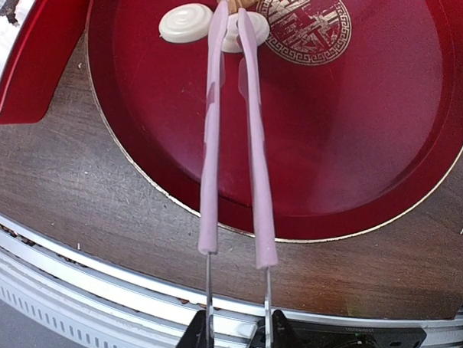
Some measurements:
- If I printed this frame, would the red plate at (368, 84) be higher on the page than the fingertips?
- Yes.
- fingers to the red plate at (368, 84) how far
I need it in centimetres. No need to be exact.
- 17 cm.
